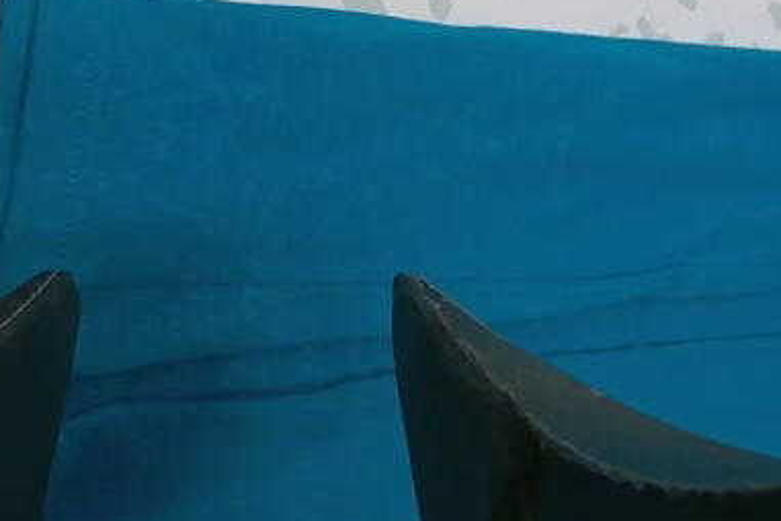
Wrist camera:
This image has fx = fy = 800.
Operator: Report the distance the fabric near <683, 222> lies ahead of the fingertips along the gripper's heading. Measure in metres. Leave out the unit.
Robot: 0.080
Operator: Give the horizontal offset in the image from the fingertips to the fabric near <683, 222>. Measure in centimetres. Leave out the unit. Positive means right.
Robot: 14.6
